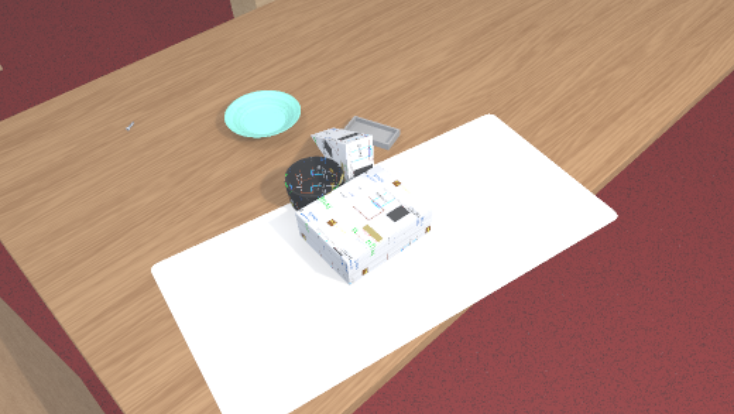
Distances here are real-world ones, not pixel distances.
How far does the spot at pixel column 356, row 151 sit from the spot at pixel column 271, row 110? around 28.7 cm
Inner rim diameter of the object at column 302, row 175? around 8.8 cm
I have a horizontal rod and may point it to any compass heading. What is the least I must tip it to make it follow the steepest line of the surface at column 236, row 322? around 0°
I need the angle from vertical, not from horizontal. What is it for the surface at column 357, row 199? around 90°
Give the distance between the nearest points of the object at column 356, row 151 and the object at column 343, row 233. around 1.1 cm
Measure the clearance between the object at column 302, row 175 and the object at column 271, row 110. around 11.3 cm
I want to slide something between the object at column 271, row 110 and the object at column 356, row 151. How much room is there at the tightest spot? around 3.4 cm
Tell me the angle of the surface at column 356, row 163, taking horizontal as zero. around 90°
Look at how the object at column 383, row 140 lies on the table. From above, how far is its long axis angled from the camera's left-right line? around 28°
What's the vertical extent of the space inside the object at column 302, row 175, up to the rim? around 4.3 cm
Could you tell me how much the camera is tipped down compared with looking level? around 46°
